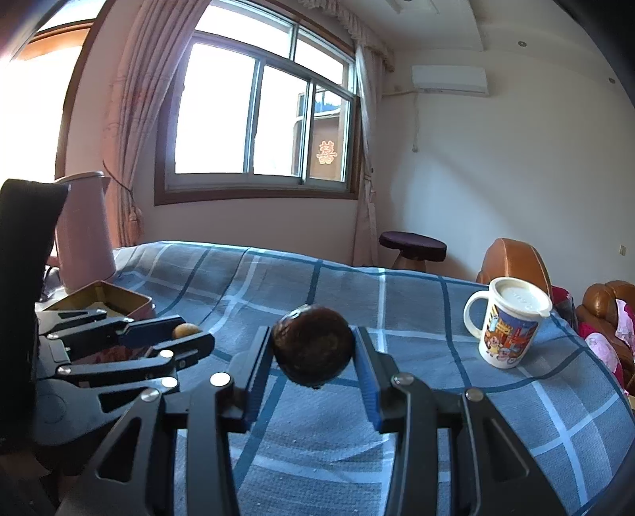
Question: For someone looking through this camera's viewfinder, is the white cartoon mug on their right or left?
Answer: right

Question: Suppose this photo were printed on window glass so it reads correctly from indoors. Seen from indoors, is the dark brown round fruit located at (314, 341) to the left or right of the white cartoon mug?
Answer: left

Question: Nudge the dark brown round fruit located at (314, 341) a little rightward in the picture: are the round brownish-yellow fruit located at (183, 330) and the dark brown round fruit located at (314, 341) then closer together or further apart?
Answer: further apart

Question: If a hook dragged the round brownish-yellow fruit located at (183, 330) horizontally until it reached the nearer side edge of the picture, would it move right or left?
Answer: left

